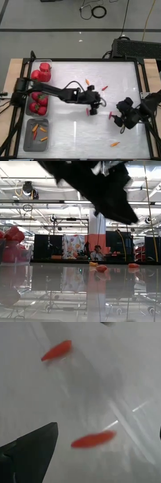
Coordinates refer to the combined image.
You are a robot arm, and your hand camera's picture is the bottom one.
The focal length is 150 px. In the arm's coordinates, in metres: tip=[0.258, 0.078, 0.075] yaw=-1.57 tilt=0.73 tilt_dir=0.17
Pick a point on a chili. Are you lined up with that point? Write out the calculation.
Chili: pixel (93, 439)
Going straight down, the gripper lands at: (114, 440)
Offset right in the image ~ -0.027 m
Offset up in the image ~ 0.002 m
Image right, in the arm's axes = (cos(yaw), sin(yaw)) = (cos(-1.57), sin(-1.57)) = (0.001, -1.000)
Image up, in the arm's axes = (-sin(yaw), cos(yaw)) = (1.000, 0.001)
Move = offset right * image right + offset up * image up = -0.027 * (0.001, -1.000) + 0.002 * (1.000, 0.001) = (0.002, 0.027) m
Goal = tip + move = (0.258, 0.078) + (0.002, 0.027) = (0.260, 0.105) m
Distance to move = sqrt(0.002**2 + 0.027**2) = 0.027 m
Lined up (within 0.02 m)? 0.027 >= 0.02, so no
